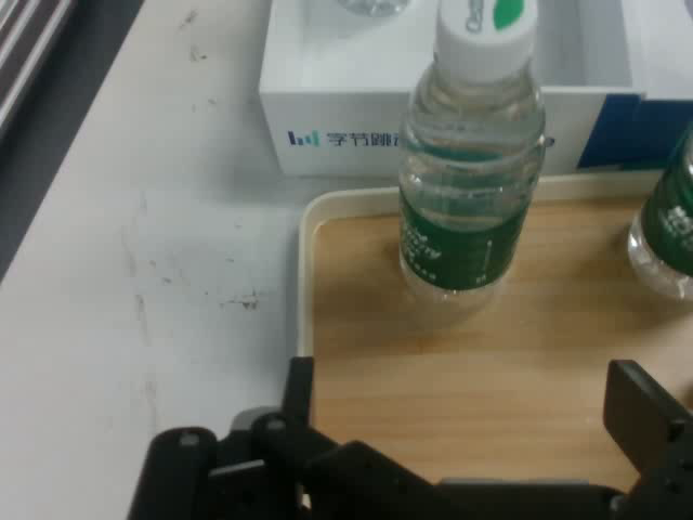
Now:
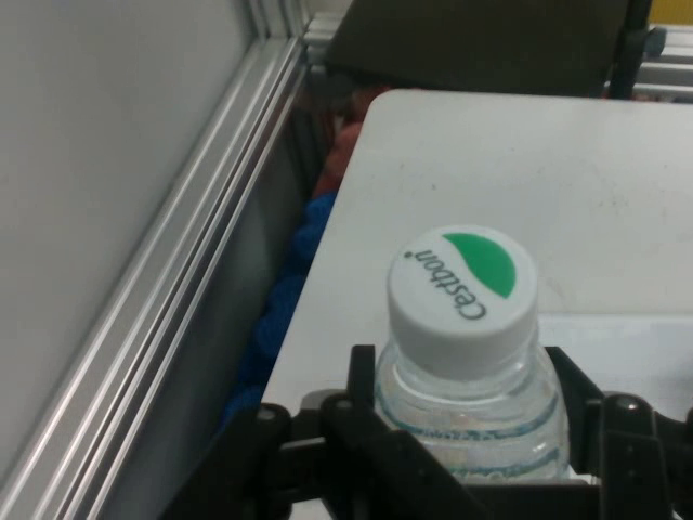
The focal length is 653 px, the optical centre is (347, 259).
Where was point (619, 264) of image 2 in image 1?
out of view
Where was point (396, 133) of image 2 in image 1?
out of view
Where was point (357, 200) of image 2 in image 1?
out of view
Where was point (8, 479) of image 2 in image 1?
out of view
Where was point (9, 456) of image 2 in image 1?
out of view
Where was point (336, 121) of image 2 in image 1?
out of view
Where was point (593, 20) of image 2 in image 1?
out of view
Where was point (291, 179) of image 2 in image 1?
out of view
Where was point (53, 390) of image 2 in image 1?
out of view
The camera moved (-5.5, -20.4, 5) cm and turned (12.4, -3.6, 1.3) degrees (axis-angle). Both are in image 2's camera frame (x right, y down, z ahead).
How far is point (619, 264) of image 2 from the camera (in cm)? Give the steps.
In image 1: out of view, so can't triangulate
Depth ≈ 53.1 cm
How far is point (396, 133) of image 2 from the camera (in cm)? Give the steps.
In image 1: out of view, so can't triangulate
Depth ≈ 66.7 cm
